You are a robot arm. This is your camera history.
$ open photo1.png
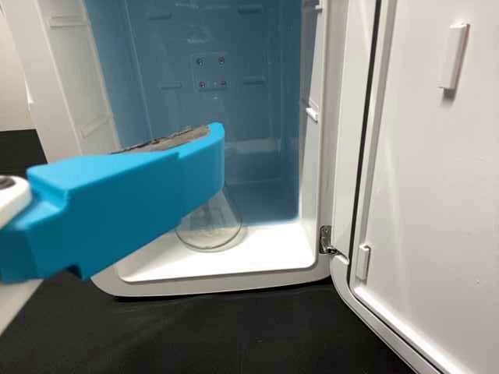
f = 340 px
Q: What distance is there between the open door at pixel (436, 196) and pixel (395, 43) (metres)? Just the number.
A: 0.106
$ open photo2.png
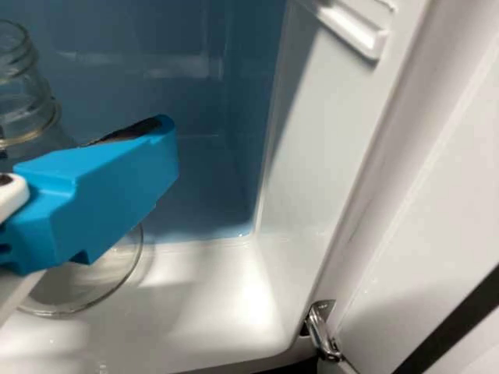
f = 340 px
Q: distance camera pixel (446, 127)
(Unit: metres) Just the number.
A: 0.088
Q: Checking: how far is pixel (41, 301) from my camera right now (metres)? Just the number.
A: 0.198
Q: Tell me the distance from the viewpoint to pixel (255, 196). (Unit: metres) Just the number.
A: 0.227
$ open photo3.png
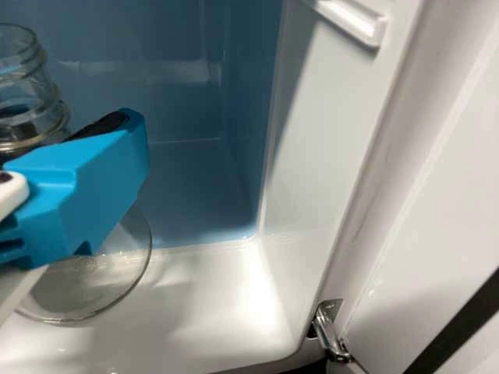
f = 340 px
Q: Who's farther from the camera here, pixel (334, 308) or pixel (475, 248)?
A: pixel (334, 308)
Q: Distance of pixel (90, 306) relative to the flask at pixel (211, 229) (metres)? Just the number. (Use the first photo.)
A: 0.163
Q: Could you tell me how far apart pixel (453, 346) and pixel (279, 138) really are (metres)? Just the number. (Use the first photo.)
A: 0.347
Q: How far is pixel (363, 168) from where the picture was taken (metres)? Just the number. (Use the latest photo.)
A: 0.106
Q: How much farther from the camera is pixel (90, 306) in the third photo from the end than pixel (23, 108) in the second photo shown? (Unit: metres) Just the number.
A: 0.259
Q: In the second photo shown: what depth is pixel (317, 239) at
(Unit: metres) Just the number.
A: 0.137
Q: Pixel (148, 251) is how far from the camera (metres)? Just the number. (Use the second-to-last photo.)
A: 0.229
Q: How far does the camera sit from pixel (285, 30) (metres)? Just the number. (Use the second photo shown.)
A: 0.154
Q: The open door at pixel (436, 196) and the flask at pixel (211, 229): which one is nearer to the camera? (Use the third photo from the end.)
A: open door
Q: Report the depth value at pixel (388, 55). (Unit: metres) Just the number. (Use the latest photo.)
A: 0.088
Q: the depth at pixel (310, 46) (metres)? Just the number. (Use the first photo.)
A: 0.317
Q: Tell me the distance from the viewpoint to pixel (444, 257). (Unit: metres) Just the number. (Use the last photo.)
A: 0.100
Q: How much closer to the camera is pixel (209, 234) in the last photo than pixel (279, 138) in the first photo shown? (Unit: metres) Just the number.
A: 0.275
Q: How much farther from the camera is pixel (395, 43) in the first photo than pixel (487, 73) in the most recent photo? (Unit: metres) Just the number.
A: 0.152
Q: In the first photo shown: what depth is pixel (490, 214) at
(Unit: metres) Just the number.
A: 0.200
